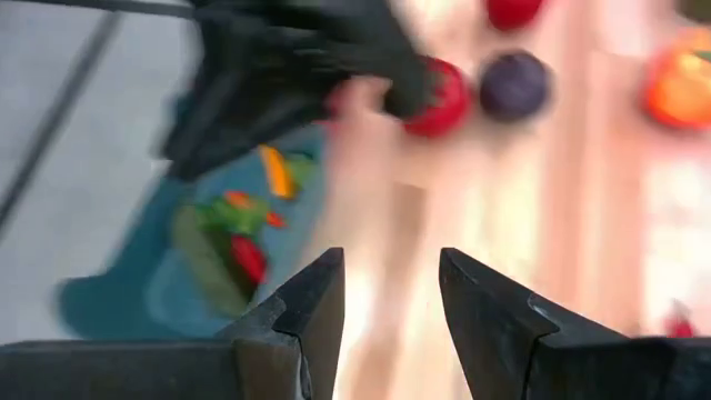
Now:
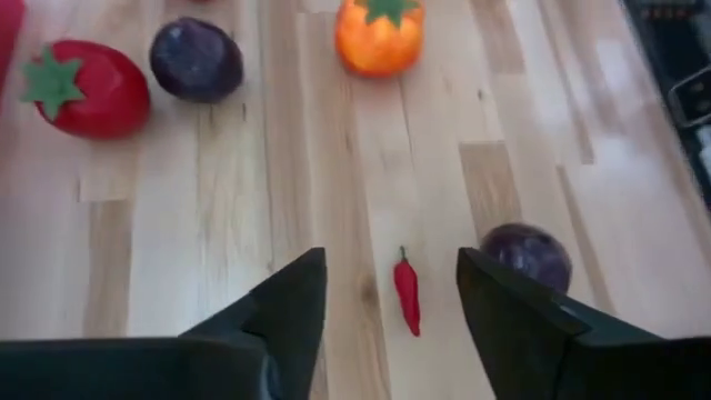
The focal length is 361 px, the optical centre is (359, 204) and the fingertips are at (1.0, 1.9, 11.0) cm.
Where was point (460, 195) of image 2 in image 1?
out of view
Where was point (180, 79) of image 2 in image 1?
[501, 100]
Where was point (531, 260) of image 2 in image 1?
out of view
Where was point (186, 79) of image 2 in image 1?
[505, 101]
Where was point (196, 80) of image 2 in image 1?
[515, 103]
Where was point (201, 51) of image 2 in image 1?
[527, 81]
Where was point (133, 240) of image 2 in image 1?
[427, 226]
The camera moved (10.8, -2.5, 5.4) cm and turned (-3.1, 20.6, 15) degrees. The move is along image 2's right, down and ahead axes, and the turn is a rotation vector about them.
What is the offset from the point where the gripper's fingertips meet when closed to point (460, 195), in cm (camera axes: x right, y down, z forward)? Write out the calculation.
In image 1: out of view, so can't triangulate
Depth by eye ~ 30.2 cm
Right of the camera = (x - centre x) * depth / focal length = (460 - 359) * 30.2 / 361 = 8.4 cm
Down from the camera = (y - centre y) * depth / focal length = (195 - 204) * 30.2 / 361 = -0.8 cm
Offset = (right, down, depth) - fingertips = (8.4, -0.8, 30.2) - (1.0, 1.9, 11.0) = (7.4, -2.7, 19.2) cm
Between the fingers? no
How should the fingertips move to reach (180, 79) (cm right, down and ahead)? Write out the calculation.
In image 1: (501, 100)
Lens distortion: small
Without the rotation = (501, 100) rotated by (3.1, -20.6, -15) degrees = (335, 70)
Shift in x = 335 - 180 = 155 px
Pixels from centre = 335 - 359 = -24 px
Depth = (focal length * move right - pixels from centre * move ahead) / shift = (361 * 10.8 - (-24) * 5.4) / 155 = (3898.8 - (-129.6)) / 155 = 4028.4 / 155 = 26.0 cm
Right of the camera = (x - centre x) * depth / focal length = (180 - 359) * 26.0 / 361 = -12.9 cm
Down from the camera = (y - centre y) * depth / focal length = (79 - 204) * 26.0 / 361 = -9.0 cm
Offset = (right, down, depth) - fingertips = (-12.9, -9.0, 26.0) - (1.0, 1.9, 11.0) = (-13.9, -10.9, 15.0) cm
Between the fingers? no
